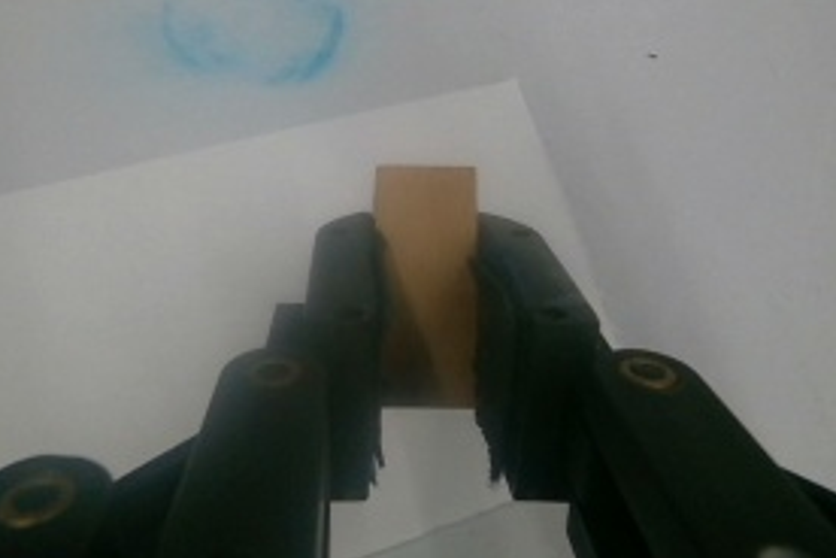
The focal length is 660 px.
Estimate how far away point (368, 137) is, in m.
0.172
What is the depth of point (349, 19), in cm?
18.1
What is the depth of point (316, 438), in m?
0.063
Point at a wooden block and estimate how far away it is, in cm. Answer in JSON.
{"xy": [425, 198], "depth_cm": 10.0}
